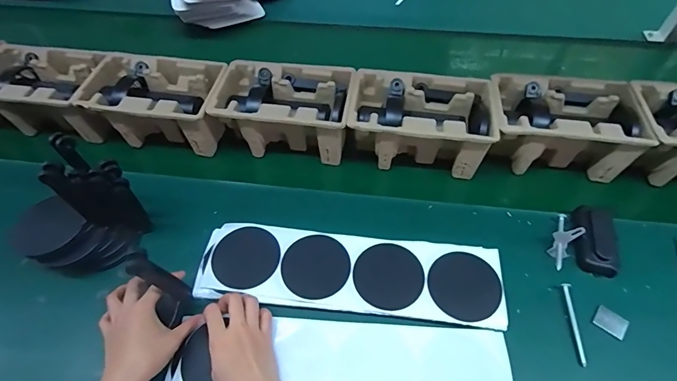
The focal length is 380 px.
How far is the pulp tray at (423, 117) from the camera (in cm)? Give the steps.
Opposite edges: (347, 119), (499, 133)
True size ≈ 25.9 cm
Apparent size = √((499 - 347)² + (133 - 119)²) = 153 px
Depth = focal length × true size / apparent size = 380 × 25.9 / 153 = 64.3 cm
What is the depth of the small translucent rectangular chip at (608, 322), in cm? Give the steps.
Opposite edges: (595, 312), (626, 331)
True size ≈ 4.6 cm
Apparent size = √((626 - 595)² + (331 - 312)²) = 36 px
Depth = focal length × true size / apparent size = 380 × 4.6 / 36 = 48.6 cm
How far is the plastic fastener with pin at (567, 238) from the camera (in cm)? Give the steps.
Opposite edges: (584, 227), (556, 269)
True size ≈ 7.2 cm
Apparent size = √((584 - 556)² + (269 - 227)²) = 50 px
Depth = focal length × true size / apparent size = 380 × 7.2 / 50 = 54.7 cm
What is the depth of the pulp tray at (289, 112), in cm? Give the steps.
Opposite edges: (205, 110), (348, 110)
True size ≈ 25.1 cm
Apparent size = 348 - 205 = 143 px
Depth = focal length × true size / apparent size = 380 × 25.1 / 143 = 66.7 cm
